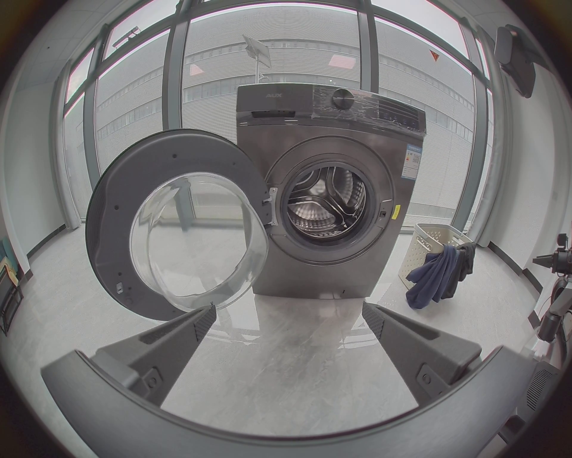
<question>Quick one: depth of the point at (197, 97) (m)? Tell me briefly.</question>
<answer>It's 0.901 m away.</answer>
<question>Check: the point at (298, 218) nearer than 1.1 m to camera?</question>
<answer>Yes.</answer>
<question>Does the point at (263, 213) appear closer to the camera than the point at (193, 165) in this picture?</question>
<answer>No.</answer>
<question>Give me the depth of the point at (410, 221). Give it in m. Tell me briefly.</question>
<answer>1.361 m or so.</answer>
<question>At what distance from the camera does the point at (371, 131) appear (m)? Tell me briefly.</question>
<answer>0.364 m from the camera.</answer>
